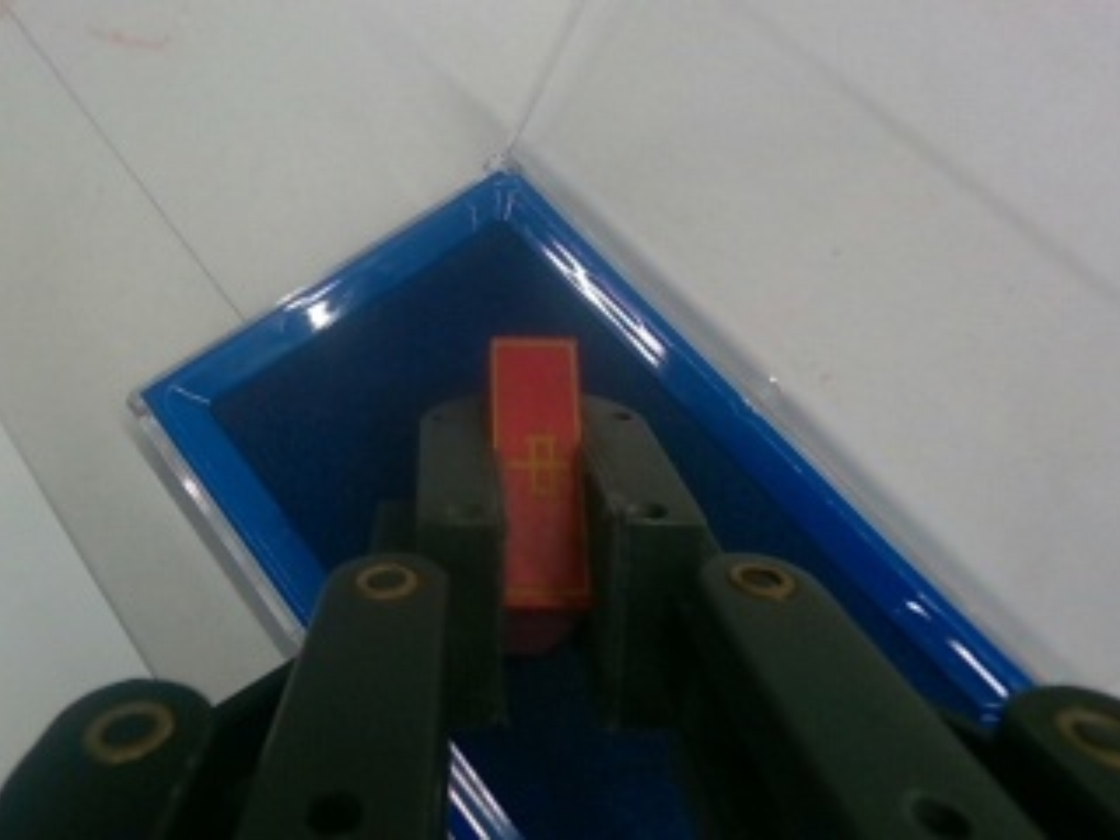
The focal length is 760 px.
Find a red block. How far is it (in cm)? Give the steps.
Location: (533, 362)
Edges: (531, 339), (548, 650)
Size in the image = √((548 − 531)² + (650 − 339)²) = 311 px
Real size ≈ 3.9 cm
Distance from the camera = focal length × real size ÷ size in the image = 760 × 3.9 ÷ 311 = 9.5 cm
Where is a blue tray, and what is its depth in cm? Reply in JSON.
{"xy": [281, 418], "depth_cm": 12.9}
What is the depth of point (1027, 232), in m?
0.172
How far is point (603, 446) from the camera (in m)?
0.090
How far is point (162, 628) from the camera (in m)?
0.129
